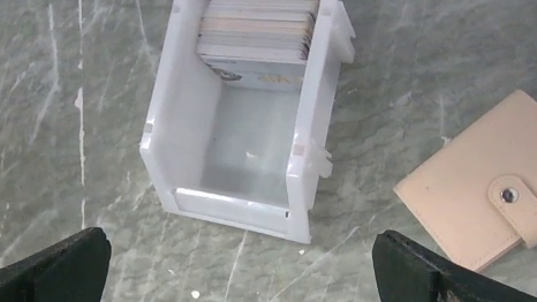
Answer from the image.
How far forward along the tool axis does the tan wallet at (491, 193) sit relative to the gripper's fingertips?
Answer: Something like 3.8 inches.
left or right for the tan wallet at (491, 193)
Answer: From what I can see, right.
